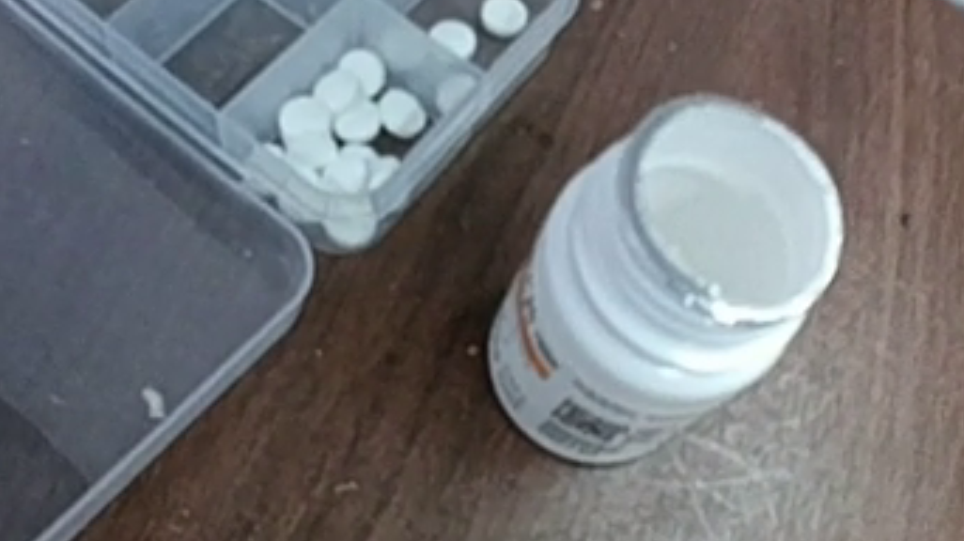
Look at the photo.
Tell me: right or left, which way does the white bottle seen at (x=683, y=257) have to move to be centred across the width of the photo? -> left
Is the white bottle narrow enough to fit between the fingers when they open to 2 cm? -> no
